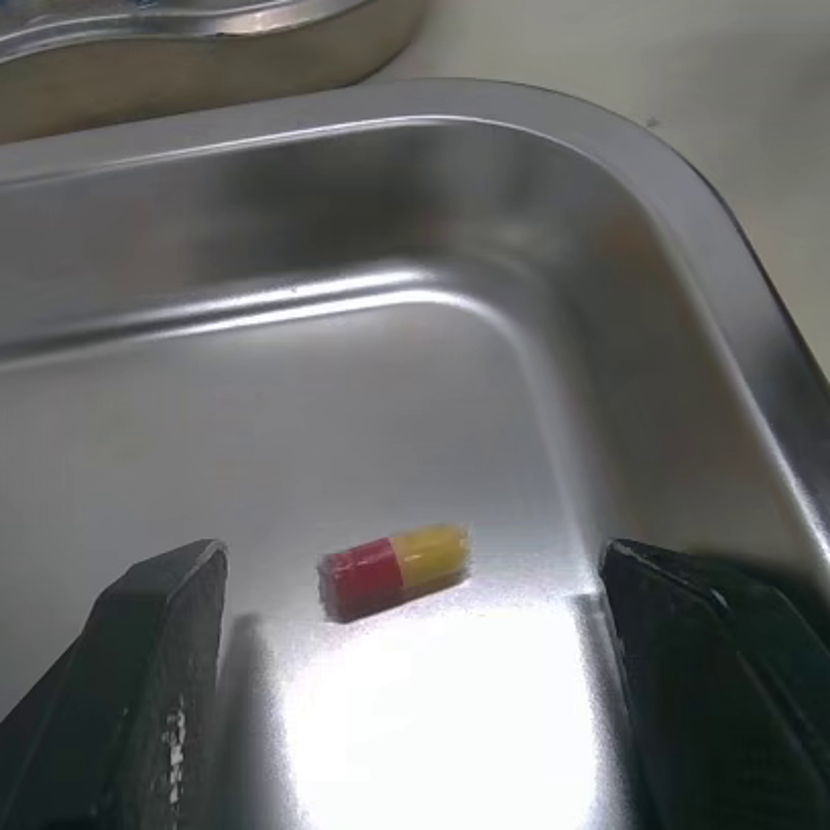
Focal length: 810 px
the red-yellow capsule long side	2.3 cm.
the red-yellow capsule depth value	11.4 cm.
